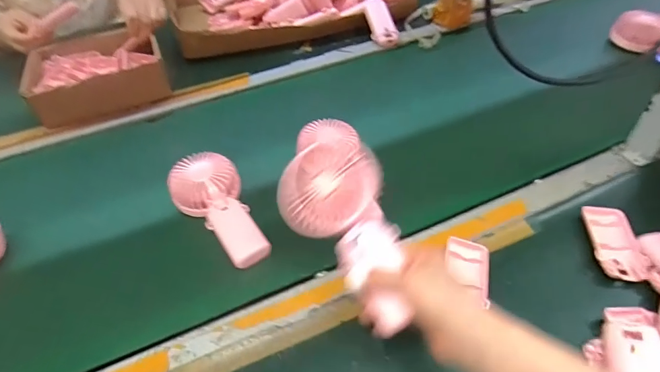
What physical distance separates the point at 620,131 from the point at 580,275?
9.56 inches

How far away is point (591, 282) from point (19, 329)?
0.632 meters

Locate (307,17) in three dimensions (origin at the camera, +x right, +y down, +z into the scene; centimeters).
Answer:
(-4.5, -33.9, 82.6)

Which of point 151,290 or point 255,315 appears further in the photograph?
point 151,290

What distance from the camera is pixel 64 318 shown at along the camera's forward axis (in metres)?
0.462

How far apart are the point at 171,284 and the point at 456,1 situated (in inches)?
29.41

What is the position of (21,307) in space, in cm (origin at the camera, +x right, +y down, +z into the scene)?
(-34.8, 13.7, 46.1)

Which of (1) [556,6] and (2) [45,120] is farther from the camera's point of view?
(1) [556,6]

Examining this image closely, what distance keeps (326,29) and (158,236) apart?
54.7 cm

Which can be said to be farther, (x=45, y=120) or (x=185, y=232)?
(x=45, y=120)

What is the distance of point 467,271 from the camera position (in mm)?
443

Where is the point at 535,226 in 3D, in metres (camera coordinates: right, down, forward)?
(0.250, 0.049, 0.500)

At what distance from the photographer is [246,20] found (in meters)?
0.892

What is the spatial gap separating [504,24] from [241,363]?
85.2 cm

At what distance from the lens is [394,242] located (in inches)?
14.05

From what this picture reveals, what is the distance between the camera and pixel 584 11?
885mm

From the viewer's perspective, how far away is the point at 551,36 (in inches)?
33.51

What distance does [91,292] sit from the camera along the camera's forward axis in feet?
1.581

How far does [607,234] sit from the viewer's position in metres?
0.474

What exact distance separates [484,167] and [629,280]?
24.9 cm

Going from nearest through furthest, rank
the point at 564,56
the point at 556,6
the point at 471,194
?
the point at 471,194 < the point at 564,56 < the point at 556,6

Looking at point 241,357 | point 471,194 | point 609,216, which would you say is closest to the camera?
point 241,357

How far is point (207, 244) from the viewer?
1.774ft
